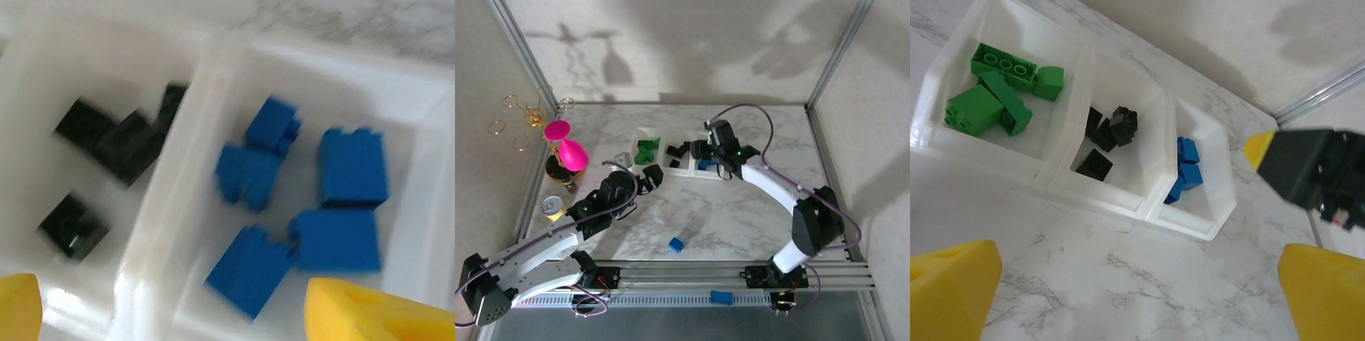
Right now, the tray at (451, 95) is 17.2cm from the gripper tips.
